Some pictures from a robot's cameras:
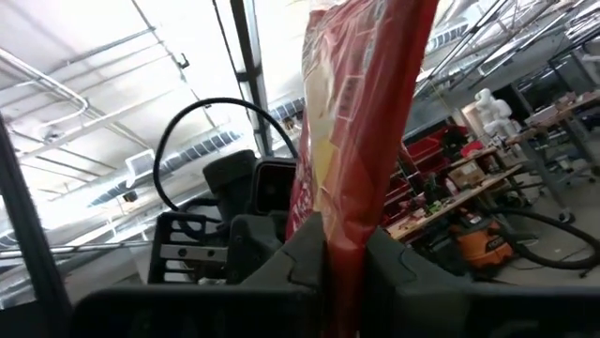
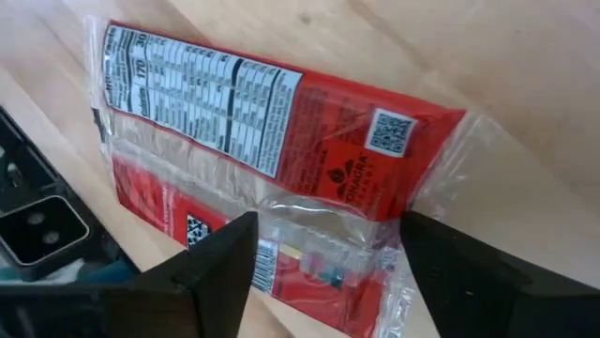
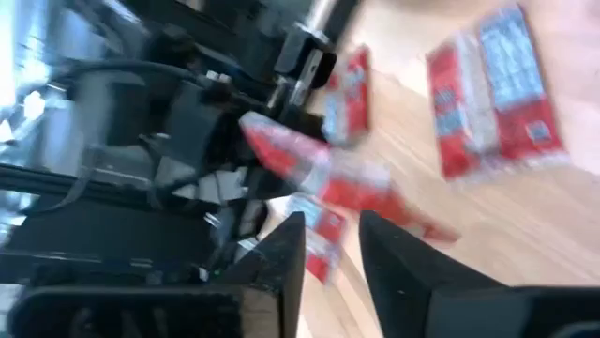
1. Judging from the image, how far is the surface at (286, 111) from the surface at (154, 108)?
0.10 m
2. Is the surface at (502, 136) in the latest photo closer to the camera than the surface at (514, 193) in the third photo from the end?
yes
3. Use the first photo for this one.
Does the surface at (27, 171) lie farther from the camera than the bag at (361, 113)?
yes
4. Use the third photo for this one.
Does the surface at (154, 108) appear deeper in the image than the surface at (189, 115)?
yes
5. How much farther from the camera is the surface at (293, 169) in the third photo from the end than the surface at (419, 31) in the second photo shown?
0.18 m
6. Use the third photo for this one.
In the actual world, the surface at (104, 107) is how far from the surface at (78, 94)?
0.04 m
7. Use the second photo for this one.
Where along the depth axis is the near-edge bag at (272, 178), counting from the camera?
0.11 m
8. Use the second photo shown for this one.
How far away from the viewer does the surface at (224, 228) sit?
0.09 m
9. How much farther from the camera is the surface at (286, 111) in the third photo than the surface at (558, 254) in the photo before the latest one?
0.16 m
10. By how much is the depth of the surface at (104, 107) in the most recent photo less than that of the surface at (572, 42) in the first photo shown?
4.43 m
